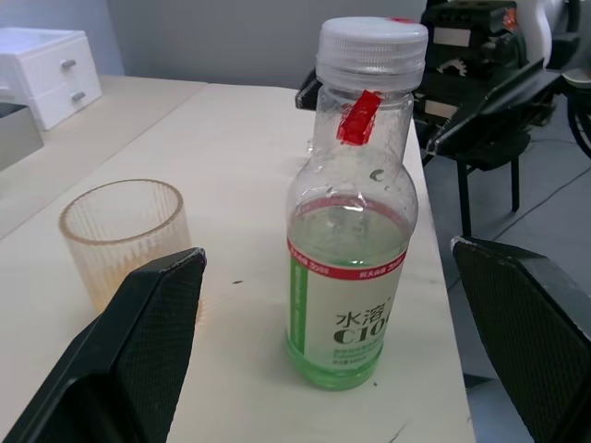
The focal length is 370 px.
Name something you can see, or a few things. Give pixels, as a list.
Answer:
- glass (126, 239)
- juice bottle (350, 239)

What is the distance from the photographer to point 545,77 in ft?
0.522

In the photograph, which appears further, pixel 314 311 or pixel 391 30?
pixel 314 311

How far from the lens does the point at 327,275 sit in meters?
0.168

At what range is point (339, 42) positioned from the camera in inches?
5.01

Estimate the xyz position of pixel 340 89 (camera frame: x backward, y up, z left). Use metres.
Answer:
(-0.135, 0.048, -0.017)

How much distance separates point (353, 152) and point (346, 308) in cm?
7.4

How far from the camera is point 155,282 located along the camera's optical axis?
0.072 metres

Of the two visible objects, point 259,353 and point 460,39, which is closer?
point 460,39

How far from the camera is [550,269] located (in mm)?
71

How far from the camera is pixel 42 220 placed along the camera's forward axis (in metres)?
0.360

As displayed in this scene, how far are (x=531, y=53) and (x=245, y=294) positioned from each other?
0.231 metres

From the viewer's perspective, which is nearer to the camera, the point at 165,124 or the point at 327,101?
the point at 327,101

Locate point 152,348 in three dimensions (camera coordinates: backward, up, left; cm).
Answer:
(-6.7, -2.3, 2.5)

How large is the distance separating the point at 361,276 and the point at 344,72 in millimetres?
87

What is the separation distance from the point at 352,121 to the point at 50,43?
0.556m

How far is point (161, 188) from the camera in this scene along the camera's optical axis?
0.795 feet

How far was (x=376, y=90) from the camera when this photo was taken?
0.132m
